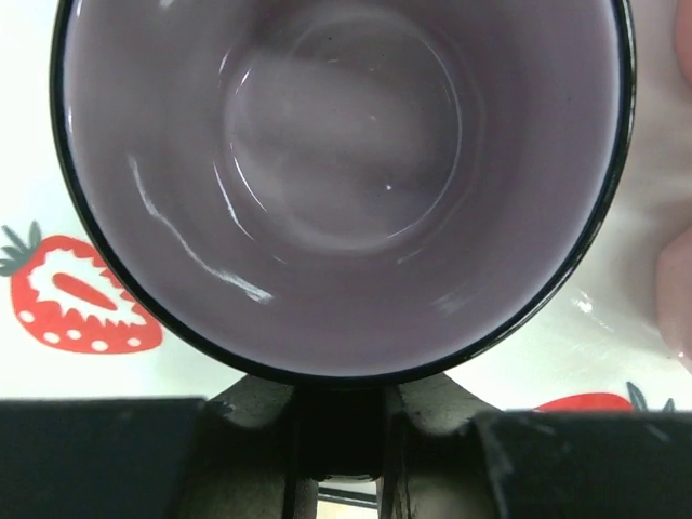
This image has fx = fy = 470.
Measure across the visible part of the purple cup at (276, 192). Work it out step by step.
Actual size ~ 9.0 cm
Opposite edges: (71, 192), (613, 192)
Size in pixels = 613 - 71 = 542 px
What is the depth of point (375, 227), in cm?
14.1
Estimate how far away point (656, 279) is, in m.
0.170
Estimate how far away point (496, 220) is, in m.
0.104
